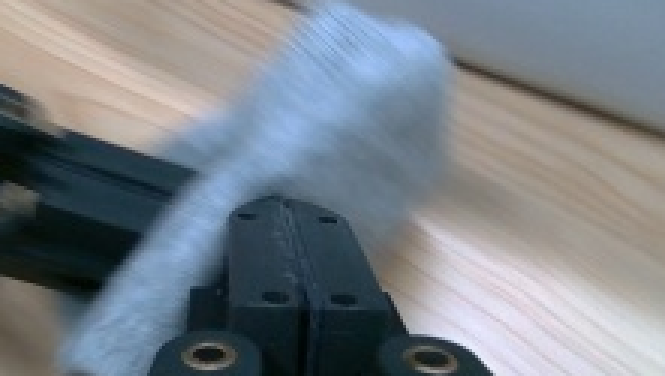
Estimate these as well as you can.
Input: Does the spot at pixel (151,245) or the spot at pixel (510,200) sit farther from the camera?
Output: spot at pixel (510,200)
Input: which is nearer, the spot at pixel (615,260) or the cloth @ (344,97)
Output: cloth @ (344,97)
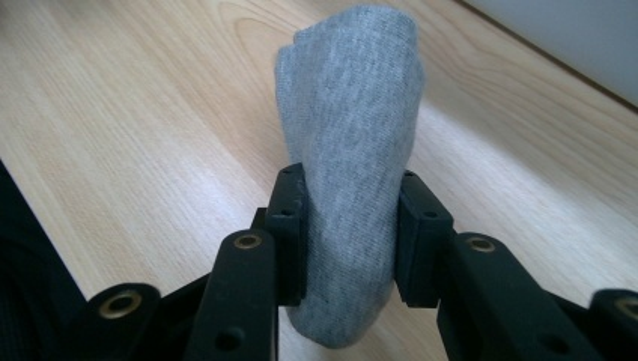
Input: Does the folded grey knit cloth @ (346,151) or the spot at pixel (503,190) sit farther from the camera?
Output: spot at pixel (503,190)
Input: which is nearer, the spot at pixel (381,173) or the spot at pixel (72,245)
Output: spot at pixel (381,173)
